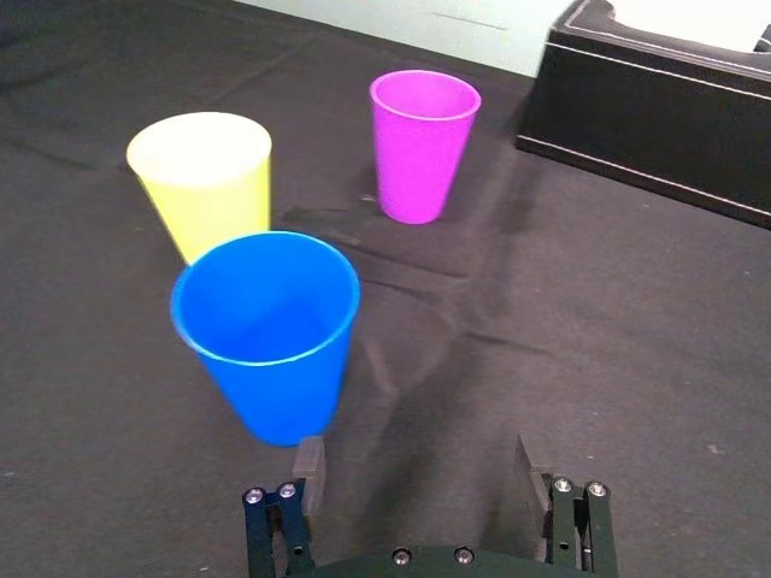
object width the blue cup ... 6.1 centimetres
